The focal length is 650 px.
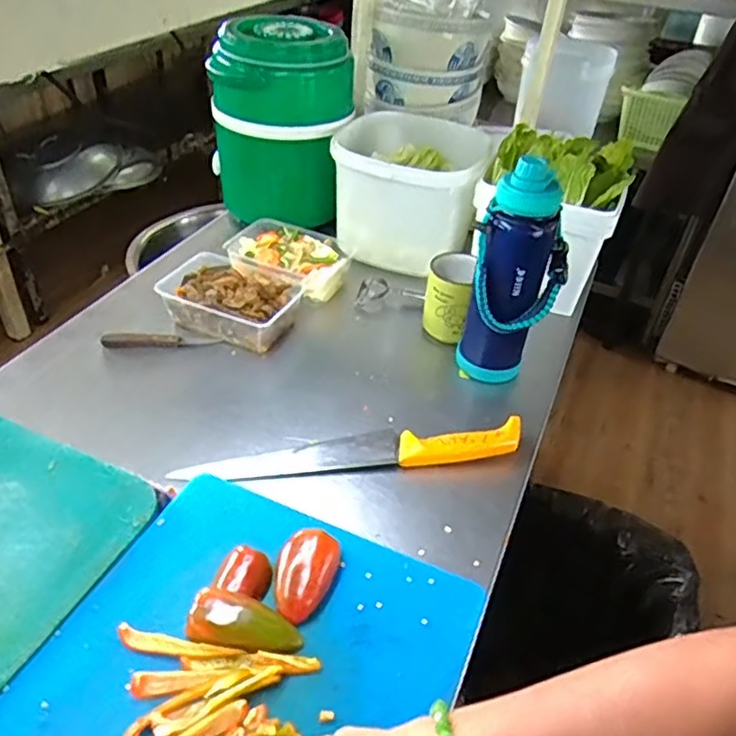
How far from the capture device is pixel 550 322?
937 millimetres

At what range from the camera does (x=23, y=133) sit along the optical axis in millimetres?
2052

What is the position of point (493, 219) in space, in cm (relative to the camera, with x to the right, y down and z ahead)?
(13.4, -15.8, 69.3)

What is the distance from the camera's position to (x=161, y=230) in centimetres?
170.2

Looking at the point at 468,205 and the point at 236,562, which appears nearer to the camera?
the point at 236,562

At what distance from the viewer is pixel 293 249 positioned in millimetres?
920

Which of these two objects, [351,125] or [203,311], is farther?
[351,125]

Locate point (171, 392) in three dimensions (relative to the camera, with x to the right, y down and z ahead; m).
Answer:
(-0.230, 0.029, 0.762)

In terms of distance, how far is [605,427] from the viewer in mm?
2045

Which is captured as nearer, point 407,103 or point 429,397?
point 429,397

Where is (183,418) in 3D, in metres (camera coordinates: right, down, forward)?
(-0.211, 0.058, 0.739)

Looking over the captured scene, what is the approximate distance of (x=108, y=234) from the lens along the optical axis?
2253 millimetres

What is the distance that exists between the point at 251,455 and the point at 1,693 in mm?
297

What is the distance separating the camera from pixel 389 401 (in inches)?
30.44

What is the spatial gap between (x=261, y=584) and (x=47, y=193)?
1.97 m

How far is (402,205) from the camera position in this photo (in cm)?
90.5

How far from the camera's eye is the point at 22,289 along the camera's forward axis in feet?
6.68

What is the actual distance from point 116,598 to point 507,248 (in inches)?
20.00

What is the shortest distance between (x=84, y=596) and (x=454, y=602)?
307 mm

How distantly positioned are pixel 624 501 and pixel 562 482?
0.16 metres

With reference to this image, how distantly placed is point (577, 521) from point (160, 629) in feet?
2.31

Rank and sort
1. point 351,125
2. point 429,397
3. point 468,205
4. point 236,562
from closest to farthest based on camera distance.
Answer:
point 236,562, point 429,397, point 468,205, point 351,125

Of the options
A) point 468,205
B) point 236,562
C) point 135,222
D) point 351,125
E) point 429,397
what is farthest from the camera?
point 135,222
